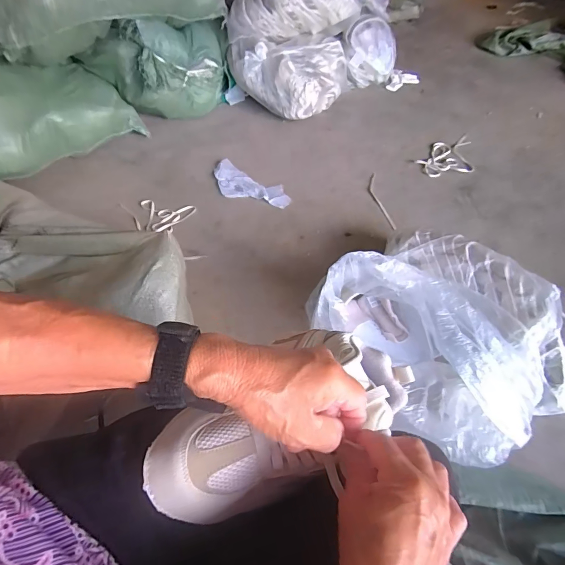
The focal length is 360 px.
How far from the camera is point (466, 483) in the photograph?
59.5cm

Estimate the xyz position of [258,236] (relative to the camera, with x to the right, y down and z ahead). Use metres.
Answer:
(-0.067, -0.131, 1.009)

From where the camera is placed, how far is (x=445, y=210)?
3.416 feet

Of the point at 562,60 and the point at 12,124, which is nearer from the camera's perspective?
the point at 12,124

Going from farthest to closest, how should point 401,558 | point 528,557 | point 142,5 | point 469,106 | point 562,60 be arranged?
1. point 562,60
2. point 469,106
3. point 142,5
4. point 528,557
5. point 401,558

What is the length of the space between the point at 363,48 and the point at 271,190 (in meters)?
0.820

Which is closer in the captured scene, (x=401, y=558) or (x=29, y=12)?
(x=401, y=558)

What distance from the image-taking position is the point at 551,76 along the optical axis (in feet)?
5.106

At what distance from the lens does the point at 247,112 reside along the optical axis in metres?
1.450

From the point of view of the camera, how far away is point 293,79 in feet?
4.158

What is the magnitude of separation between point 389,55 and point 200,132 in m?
0.818

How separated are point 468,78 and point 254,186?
3.837ft

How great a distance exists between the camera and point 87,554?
0.817 feet

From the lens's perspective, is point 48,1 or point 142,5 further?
point 142,5

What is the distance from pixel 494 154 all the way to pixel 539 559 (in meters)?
1.121

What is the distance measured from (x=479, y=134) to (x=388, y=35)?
1.898 ft

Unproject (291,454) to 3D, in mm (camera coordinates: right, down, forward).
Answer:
(8, 140, 291)

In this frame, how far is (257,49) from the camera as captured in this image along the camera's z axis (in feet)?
4.236

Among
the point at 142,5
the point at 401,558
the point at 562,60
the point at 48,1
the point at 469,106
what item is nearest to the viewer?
the point at 401,558

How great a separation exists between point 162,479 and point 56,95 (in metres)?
1.270

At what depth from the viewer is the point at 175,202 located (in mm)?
1093

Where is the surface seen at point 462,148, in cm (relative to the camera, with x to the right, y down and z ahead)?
(61.9, -46.1, 123.6)

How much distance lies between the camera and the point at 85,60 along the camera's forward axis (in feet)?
4.071
